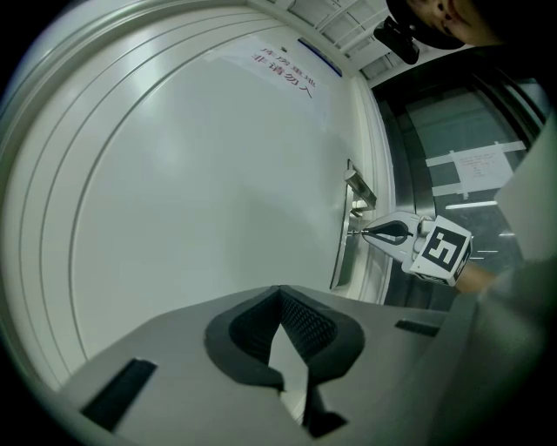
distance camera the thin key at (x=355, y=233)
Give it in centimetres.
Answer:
about 29.3 centimetres
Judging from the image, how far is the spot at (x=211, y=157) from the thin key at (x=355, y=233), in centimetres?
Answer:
about 32.9 centimetres
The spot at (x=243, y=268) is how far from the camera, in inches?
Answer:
about 6.6 inches
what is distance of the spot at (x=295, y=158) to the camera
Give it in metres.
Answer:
about 0.224 metres
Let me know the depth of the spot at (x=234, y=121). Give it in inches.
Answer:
about 6.6 inches
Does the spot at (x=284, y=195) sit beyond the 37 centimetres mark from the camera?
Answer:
no
